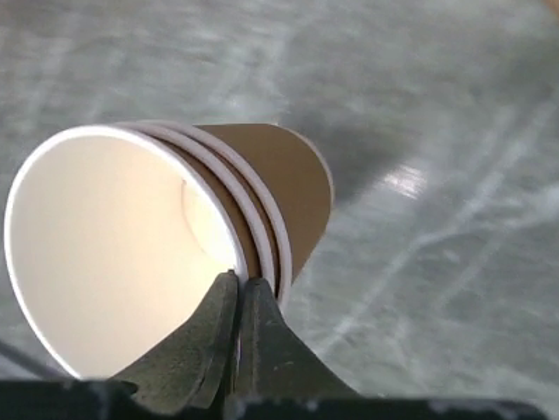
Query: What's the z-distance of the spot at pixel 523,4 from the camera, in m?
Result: 0.233 metres.
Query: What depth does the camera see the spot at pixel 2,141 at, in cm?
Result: 37.6 centimetres.
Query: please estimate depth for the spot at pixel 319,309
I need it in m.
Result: 0.318 metres.
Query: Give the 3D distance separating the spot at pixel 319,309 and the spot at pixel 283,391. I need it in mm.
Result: 246 millimetres.
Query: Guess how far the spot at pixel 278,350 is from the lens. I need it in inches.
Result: 3.6 inches.
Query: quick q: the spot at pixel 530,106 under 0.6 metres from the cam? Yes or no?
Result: Yes.
